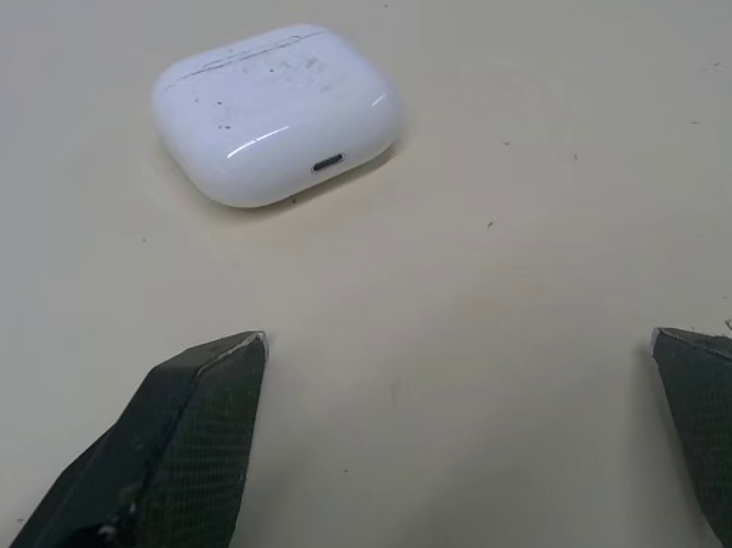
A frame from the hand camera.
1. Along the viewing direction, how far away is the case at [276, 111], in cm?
approx. 11.8 centimeters
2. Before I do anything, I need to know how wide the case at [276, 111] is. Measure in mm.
approx. 50 millimeters
